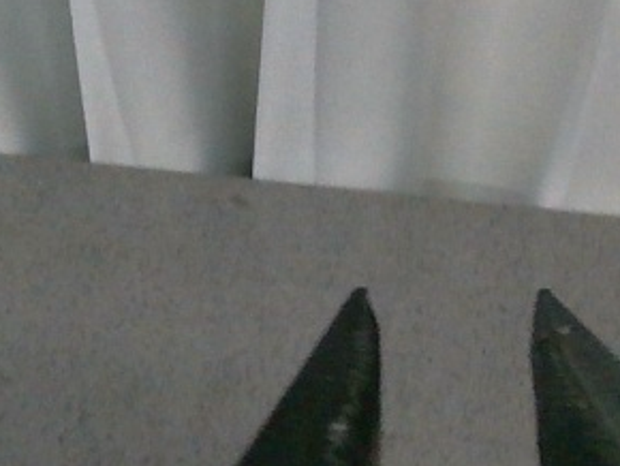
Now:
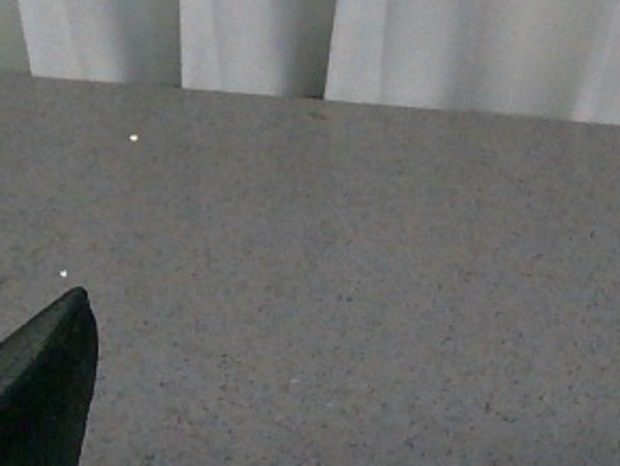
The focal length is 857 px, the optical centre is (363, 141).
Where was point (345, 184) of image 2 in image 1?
[261, 300]
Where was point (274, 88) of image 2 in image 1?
[197, 164]
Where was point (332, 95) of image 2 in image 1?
[261, 173]
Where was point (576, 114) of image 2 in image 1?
[543, 199]
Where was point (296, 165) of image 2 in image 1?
[207, 271]
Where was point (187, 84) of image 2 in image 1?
[95, 159]
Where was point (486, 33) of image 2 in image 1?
[438, 106]
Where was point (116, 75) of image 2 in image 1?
[16, 148]
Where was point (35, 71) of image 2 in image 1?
out of view
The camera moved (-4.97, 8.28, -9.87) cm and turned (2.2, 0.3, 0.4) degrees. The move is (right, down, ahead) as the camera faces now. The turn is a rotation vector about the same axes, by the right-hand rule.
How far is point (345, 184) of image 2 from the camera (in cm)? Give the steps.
Same point in image 1: (261, 300)
Lens distortion: small
With the camera's turn undone = (261, 300) rotated by (-2.2, -0.3, -0.4) degrees = (257, 335)
Parallax in y = 335 - 184 = 151 px
Pixels from centre = 335 - 141 = 194 px
Depth = (focal length × move down - pixels from centre × move ahead) / parallax = (857 × 8.28 - 194 × (-9.87)) / 151 = (7095.96 - (-1914.78)) / 151 = 9010.74 / 151 = 59.7 cm
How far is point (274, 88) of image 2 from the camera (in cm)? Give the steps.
Same point in image 1: (197, 164)
Lens distortion: small
With the camera's turn undone = (197, 164) rotated by (-2.2, -0.3, -0.4) degrees = (192, 198)
Parallax in y = 198 - 88 = 110 px
Pixels from centre = 198 - 141 = 57 px
Depth = (focal length × move down - pixels from centre × move ahead) / parallax = (857 × 8.28 - 57 × (-9.87)) / 110 = (7095.96 - (-562.59)) / 110 = 7658.55 / 110 = 69.6 cm
